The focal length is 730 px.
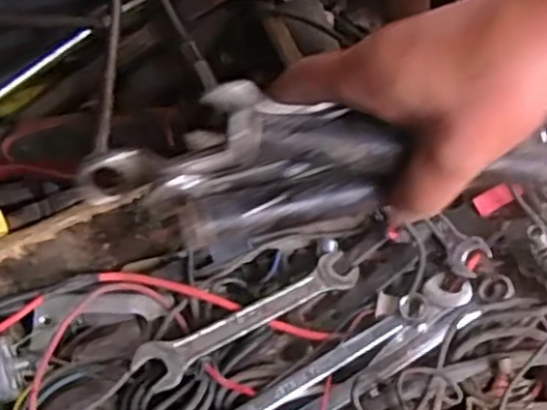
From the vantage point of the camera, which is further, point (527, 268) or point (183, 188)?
point (527, 268)

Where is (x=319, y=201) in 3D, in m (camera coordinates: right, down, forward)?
(0.021, -0.001, 0.329)

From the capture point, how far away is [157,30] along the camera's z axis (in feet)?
1.55

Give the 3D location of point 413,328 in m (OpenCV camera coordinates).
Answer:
(0.085, 0.075, 0.435)

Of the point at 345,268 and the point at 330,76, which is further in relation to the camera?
the point at 345,268

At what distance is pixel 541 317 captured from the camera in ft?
1.36

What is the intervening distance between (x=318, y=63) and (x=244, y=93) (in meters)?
0.04

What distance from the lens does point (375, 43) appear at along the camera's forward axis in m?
0.30

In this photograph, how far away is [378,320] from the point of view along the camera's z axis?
1.437 feet

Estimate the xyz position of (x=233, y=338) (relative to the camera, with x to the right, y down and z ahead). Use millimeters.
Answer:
(-23, 79, 434)

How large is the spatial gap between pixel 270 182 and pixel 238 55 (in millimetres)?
178

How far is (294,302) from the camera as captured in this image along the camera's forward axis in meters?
0.45

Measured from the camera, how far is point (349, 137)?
311mm

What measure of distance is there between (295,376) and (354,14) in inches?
10.71

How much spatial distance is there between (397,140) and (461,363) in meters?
0.16

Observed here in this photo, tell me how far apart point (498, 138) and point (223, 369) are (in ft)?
0.75

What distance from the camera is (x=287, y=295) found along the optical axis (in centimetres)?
44.7

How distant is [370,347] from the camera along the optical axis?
425 mm

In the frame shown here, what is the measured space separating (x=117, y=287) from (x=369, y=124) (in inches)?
8.57

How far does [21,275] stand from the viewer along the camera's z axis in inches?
17.53

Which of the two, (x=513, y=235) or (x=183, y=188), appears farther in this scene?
(x=513, y=235)
